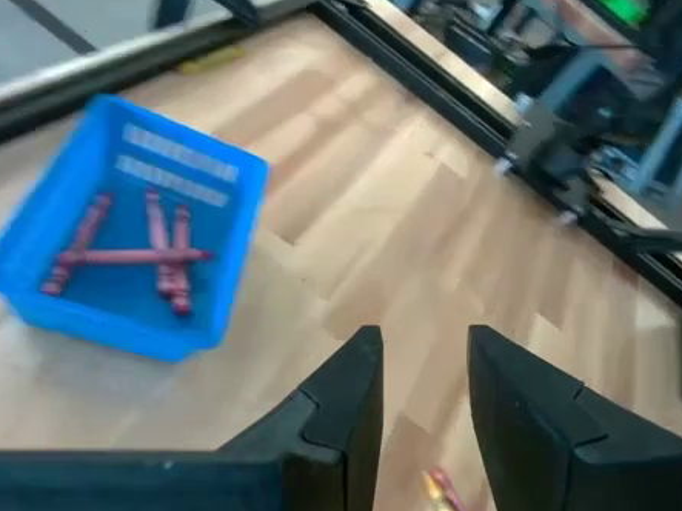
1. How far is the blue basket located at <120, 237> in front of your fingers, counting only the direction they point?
About 0.216 meters.
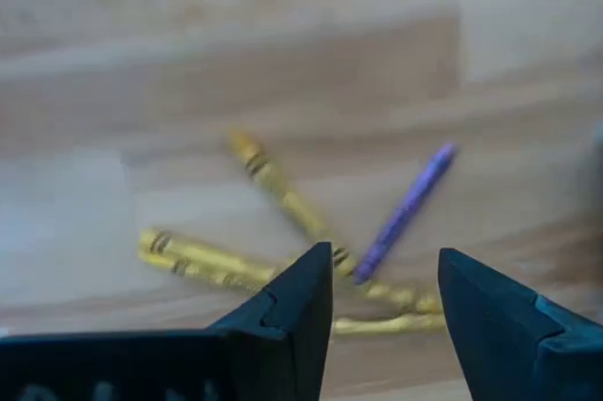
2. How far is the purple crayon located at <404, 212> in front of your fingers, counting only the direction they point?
About 0.082 meters.
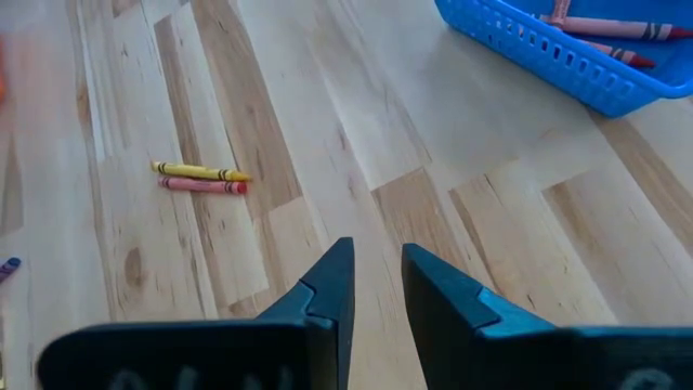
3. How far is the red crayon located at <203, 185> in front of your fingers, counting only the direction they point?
About 0.157 meters.
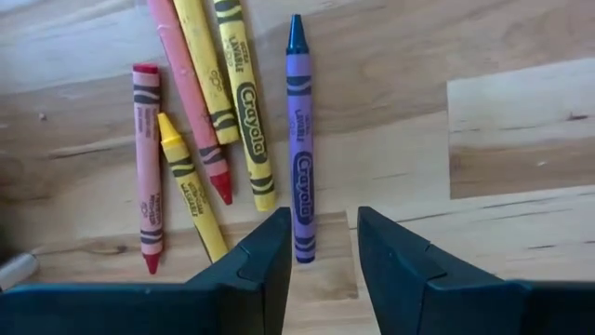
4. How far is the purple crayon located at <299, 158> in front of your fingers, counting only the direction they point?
About 0.010 meters.
